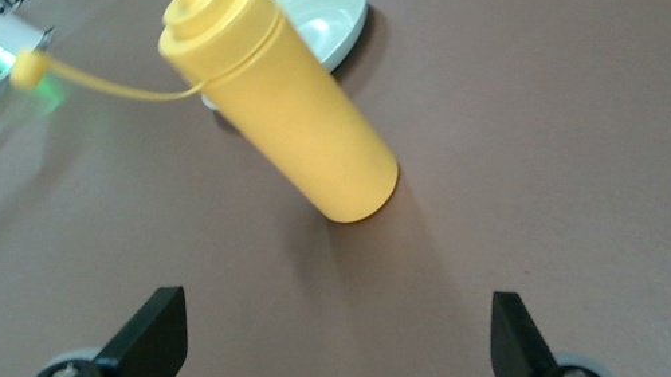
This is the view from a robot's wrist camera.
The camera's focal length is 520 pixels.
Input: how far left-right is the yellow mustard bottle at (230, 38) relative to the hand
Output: 0.058m left
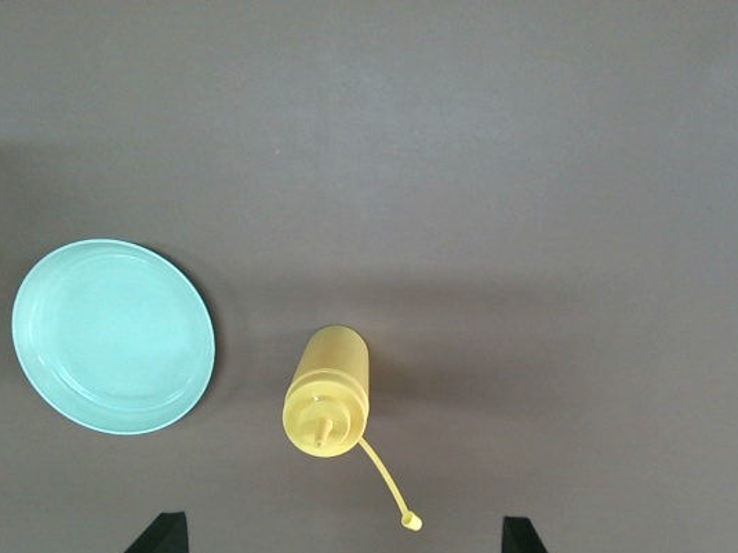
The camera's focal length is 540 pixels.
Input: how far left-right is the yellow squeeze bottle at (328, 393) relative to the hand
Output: 0.028m left
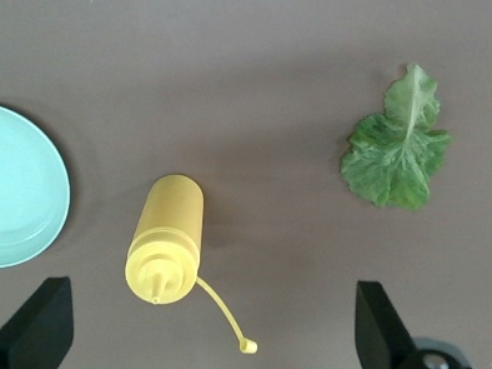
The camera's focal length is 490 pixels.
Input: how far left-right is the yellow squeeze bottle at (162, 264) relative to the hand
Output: 0.060m left
